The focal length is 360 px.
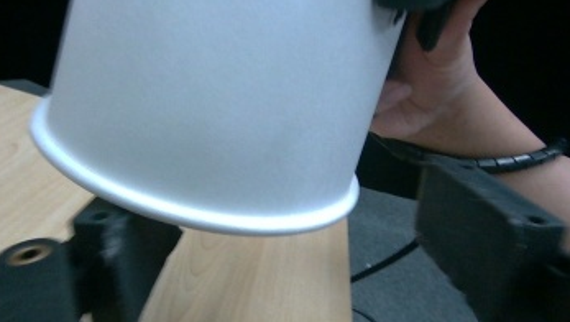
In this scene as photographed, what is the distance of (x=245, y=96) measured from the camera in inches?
2.69

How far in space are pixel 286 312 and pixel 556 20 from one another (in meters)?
1.327

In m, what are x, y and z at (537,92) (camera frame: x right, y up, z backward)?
(0.847, 0.229, -1.240)

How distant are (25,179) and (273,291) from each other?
0.244m

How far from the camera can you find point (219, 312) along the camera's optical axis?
252 millimetres

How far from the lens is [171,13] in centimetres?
6.4

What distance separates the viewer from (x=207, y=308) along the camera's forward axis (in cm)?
25.2

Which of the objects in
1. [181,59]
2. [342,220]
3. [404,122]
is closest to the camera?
[181,59]

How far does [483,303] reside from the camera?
7.6 centimetres

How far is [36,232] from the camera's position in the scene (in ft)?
0.870

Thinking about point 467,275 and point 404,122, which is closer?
point 467,275

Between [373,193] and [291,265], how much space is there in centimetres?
143.4

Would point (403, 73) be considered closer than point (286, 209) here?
No

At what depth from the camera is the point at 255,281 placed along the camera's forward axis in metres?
0.286

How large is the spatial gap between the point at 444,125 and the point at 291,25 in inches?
6.88

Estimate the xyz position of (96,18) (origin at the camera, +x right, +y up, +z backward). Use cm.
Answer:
(-3.8, 2.8, -6.9)

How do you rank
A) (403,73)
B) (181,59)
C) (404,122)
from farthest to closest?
(404,122), (403,73), (181,59)

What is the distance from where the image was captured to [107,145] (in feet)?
0.243

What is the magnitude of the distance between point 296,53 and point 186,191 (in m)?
0.036

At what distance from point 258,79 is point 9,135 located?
1.331 feet

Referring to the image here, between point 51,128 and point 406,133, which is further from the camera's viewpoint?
point 406,133

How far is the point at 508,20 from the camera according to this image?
1.165 m

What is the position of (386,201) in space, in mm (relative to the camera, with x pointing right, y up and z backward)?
(462, -184, -1653)
